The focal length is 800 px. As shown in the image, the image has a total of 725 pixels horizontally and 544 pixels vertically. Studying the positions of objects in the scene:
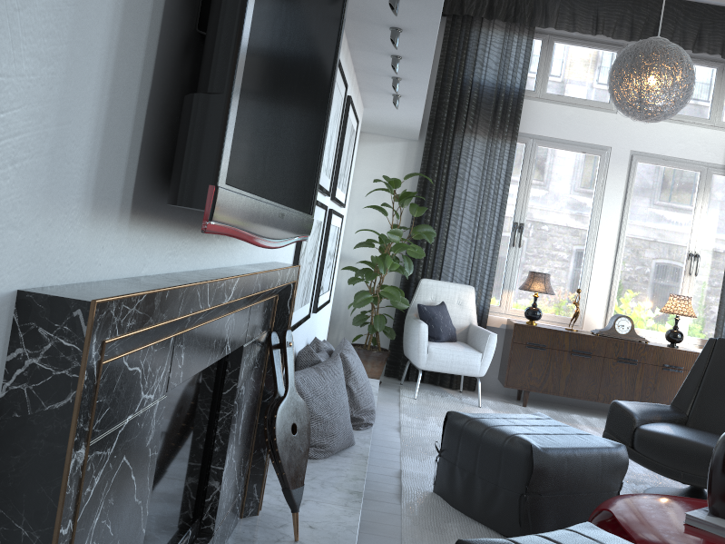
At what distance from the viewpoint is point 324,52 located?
6.30 feet

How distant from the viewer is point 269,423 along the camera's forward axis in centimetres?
227

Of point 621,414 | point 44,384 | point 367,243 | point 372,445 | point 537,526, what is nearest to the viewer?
point 44,384

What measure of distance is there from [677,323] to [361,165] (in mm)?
2720

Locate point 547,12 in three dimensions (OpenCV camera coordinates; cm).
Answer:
(144, -202, 613)

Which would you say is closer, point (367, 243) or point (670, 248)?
point (367, 243)

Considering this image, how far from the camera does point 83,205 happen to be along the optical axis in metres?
0.95

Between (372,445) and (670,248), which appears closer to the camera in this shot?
(372,445)

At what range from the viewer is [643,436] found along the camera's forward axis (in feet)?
12.4

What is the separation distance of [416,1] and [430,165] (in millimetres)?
3515

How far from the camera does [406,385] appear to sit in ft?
20.1

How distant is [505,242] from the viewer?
6.40m

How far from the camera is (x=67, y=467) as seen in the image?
0.82m

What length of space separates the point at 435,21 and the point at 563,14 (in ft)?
11.6

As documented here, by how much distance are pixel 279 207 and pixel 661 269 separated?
5.41 metres

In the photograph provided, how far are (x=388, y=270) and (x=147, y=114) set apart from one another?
180 inches

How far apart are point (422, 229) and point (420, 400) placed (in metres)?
1.24

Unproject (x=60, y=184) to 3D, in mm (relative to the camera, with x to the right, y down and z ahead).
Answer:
(-324, -94, 878)

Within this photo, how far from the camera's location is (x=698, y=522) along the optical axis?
2495mm

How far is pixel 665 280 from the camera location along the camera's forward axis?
635cm

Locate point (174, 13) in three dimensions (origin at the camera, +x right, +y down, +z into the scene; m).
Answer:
(-0.27, -0.37, 1.15)

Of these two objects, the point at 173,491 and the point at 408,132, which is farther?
the point at 408,132

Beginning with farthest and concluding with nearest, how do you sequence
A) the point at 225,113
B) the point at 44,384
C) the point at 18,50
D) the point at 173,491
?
1. the point at 173,491
2. the point at 225,113
3. the point at 44,384
4. the point at 18,50
